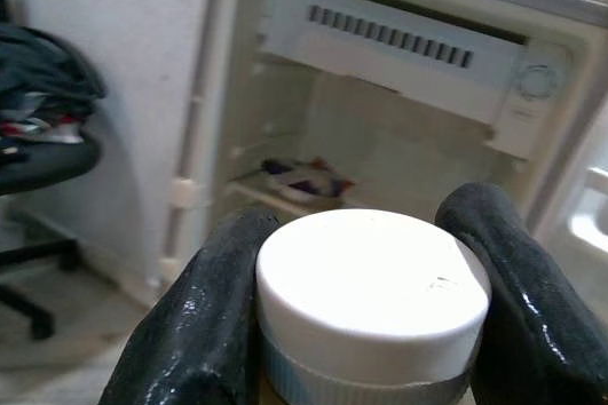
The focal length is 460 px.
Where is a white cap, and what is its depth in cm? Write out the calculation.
Location: (374, 295)
Edge pixels: (259, 321), (482, 321)
Size in pixels = 482 - 259 = 223 px
Actual size ≈ 3.1 cm
Distance from the camera = focal length × actual size / size in pixels = 460 × 3.1 / 223 = 6.4 cm
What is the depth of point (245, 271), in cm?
7.0
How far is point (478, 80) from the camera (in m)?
0.546
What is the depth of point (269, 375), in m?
0.069
